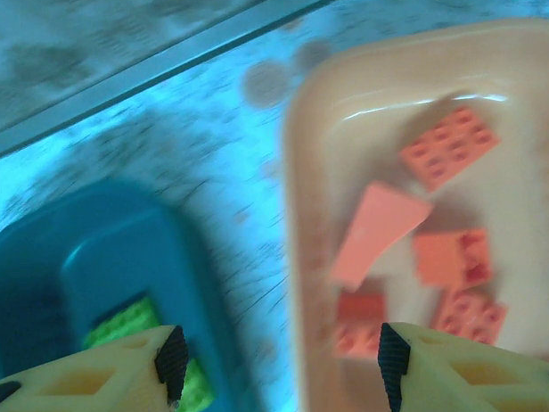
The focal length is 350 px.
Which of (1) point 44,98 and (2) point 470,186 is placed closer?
(2) point 470,186

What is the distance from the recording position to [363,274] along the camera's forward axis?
0.21 meters

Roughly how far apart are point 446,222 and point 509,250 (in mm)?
40

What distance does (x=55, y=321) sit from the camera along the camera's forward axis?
0.28 m

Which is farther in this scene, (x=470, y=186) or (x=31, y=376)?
(x=470, y=186)

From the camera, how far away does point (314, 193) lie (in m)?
0.24

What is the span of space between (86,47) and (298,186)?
223mm

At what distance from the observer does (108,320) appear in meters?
0.29

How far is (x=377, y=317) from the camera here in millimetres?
221

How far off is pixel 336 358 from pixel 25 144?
0.35m

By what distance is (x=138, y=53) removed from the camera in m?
0.31

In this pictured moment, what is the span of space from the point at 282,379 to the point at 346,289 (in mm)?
83

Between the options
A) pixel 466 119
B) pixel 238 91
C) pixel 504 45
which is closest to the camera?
pixel 504 45

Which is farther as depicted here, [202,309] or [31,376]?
[202,309]

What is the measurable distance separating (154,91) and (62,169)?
114 millimetres

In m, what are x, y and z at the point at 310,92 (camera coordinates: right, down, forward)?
(0.021, -0.065, 0.199)

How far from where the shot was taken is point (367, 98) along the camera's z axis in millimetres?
229

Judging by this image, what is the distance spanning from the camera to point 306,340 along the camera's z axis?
8.08 inches

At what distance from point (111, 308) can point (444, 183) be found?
0.27m

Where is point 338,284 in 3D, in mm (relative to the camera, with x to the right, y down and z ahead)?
(44, 54, 239)

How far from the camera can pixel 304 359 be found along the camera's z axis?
0.20m

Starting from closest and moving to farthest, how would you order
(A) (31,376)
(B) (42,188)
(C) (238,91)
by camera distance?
(A) (31,376)
(C) (238,91)
(B) (42,188)

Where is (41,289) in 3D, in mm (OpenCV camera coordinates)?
(-188, 67, 280)
